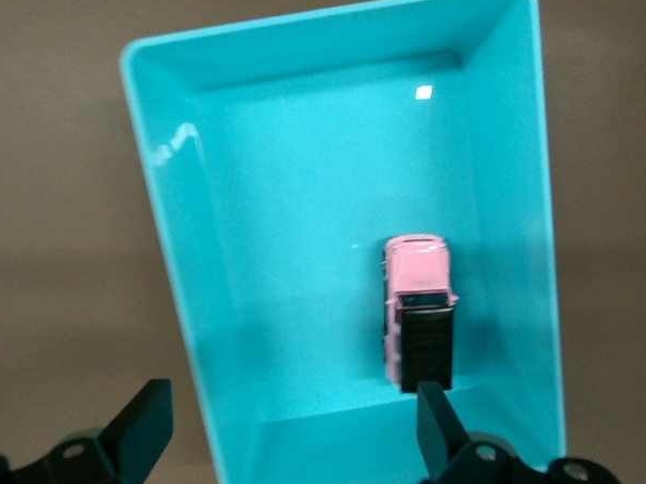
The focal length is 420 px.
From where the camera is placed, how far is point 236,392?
0.974ft

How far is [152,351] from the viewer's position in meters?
0.337

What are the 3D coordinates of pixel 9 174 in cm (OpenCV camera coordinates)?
(-23.4, -5.0, 31.0)

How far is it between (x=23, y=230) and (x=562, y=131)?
0.416 meters

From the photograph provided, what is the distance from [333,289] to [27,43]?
0.919 ft

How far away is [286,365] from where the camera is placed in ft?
1.109

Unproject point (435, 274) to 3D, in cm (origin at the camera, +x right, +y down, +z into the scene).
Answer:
(7.3, 2.1, 27.0)

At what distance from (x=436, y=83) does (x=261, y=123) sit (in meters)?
0.129

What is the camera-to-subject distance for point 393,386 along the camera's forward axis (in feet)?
1.117

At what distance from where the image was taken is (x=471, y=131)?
0.302 m

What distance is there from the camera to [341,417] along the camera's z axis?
0.337 metres

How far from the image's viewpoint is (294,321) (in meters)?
0.331

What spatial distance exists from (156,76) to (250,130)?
3.07 inches

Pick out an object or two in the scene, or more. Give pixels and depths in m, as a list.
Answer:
- turquoise bin (302, 194): 0.311 m
- pink jeep toy (416, 302): 0.257 m

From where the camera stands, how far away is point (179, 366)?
34.0 cm
